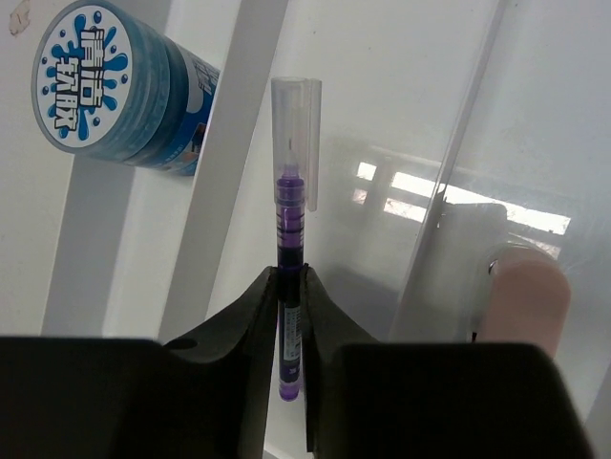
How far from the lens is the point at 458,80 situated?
0.521 feet

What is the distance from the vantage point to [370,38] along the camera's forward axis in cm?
17.3

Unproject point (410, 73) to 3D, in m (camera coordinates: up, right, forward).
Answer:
(0.073, 0.047, 0.167)

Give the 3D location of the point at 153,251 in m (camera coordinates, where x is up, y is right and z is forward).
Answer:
(-0.010, -0.094, 0.229)

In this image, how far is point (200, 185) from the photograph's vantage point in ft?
0.573

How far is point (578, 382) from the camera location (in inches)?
5.64

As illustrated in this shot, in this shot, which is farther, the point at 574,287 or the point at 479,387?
the point at 574,287

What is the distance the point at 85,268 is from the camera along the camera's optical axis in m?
0.225

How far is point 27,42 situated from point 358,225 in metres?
0.297

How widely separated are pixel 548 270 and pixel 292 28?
6.32 inches

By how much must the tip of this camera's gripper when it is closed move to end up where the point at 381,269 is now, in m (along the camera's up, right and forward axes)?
(0.001, 0.041, 0.023)

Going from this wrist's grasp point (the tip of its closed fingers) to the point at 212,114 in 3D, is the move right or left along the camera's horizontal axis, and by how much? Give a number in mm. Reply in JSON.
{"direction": "left", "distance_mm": 36}

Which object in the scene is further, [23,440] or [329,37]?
[329,37]

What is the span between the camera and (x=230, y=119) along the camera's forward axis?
7.04 inches

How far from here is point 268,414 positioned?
19.5 centimetres

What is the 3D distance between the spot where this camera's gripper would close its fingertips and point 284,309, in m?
0.014

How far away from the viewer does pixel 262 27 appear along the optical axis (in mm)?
179

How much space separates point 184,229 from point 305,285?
0.080 m

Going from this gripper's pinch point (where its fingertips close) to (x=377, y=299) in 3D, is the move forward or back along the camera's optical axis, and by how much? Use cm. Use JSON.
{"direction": "forward", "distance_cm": 2.4}

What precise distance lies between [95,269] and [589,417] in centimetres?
26.0

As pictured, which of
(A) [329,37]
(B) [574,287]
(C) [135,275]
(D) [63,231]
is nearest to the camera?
(B) [574,287]

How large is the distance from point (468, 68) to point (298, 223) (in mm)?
101

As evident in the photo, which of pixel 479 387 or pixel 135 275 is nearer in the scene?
pixel 479 387

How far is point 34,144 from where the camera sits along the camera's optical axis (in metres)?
0.280

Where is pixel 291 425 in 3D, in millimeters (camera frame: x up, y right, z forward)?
(-97, -7, 190)

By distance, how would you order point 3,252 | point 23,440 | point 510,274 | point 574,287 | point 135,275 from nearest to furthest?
point 23,440
point 510,274
point 574,287
point 135,275
point 3,252

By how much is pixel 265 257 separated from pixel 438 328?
9.1cm
